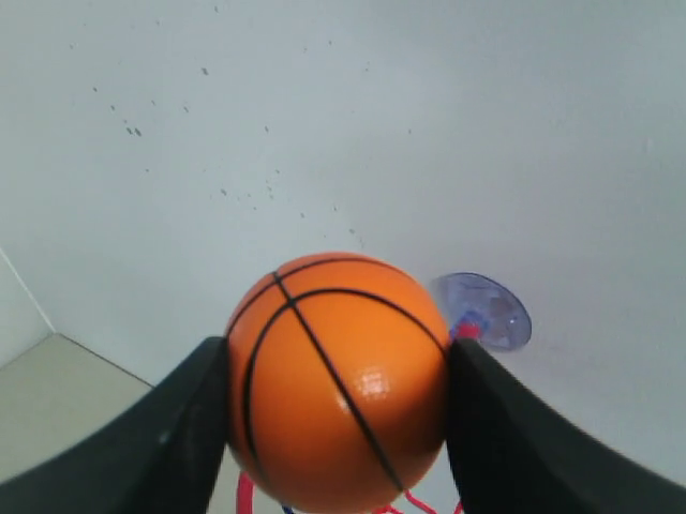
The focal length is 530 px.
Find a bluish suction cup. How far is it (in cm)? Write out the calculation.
Position in the image: (470, 299)
Edge pixels: (433, 293), (531, 329)
Apparent span = sqrt((531 - 433)**2 + (329 - 293)**2) = 104 px
Real span ~ 4.3 cm
Distance from the camera = focal length * real span / apparent span = 530 * 4.3 / 104 = 21.9 cm
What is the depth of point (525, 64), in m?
0.157
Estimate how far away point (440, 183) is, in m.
0.200
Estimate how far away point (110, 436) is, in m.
0.077
